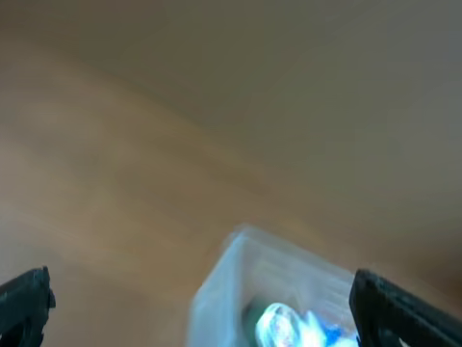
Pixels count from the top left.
<question>Is the gripper currently to the right of the container at 267,270, so that it must move left? True or false?</question>
<answer>False</answer>
<question>how much further forward from the fingertips to the container at 267,270</question>
<answer>0.247 meters</answer>
